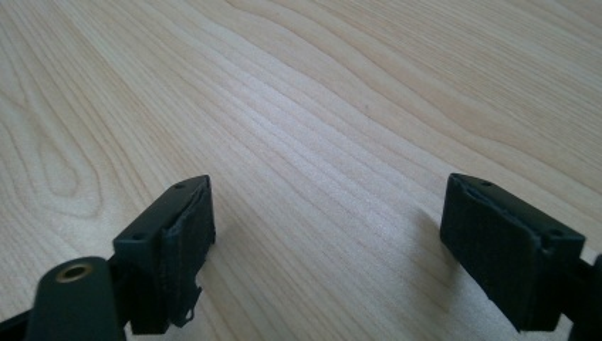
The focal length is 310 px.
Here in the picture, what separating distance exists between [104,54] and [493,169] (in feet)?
0.585

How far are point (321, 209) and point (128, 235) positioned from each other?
65mm

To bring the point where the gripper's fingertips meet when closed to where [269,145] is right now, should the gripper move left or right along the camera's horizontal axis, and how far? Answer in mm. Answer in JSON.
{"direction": "left", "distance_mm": 21}

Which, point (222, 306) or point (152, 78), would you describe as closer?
point (222, 306)

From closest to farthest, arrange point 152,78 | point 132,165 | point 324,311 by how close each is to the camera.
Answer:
point 324,311
point 132,165
point 152,78

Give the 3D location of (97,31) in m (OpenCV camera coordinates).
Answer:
(-0.103, -0.070, 0.155)

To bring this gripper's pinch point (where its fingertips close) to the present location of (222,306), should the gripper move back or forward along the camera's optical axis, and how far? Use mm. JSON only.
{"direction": "back", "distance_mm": 20}

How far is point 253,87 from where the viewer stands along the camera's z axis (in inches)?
5.36

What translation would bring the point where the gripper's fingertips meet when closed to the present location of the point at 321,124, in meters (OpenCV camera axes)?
(0.000, -0.025, 0.014)

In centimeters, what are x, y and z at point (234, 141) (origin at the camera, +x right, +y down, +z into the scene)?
(-2.6, -1.1, 12.2)

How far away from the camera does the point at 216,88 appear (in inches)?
5.34

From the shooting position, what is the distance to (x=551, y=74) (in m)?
0.140

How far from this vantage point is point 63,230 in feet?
0.340

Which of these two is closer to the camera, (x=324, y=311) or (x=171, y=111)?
(x=324, y=311)

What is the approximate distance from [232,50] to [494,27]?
13.3 cm

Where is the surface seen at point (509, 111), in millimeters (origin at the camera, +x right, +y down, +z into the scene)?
(88, -25, 129)

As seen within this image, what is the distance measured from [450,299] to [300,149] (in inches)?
2.79

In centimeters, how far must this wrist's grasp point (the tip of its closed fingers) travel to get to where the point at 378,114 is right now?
4.1

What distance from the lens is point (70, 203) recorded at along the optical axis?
0.108 meters

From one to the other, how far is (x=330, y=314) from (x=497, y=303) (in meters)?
0.044

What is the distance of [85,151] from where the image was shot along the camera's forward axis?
11.9 centimetres

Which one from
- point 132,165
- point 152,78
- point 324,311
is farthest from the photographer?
point 152,78

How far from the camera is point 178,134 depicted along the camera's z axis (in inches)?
4.87

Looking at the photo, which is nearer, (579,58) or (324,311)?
(324,311)

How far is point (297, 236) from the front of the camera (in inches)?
4.06

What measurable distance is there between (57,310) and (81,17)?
17.3 cm

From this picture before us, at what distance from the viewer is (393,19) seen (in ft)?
0.525
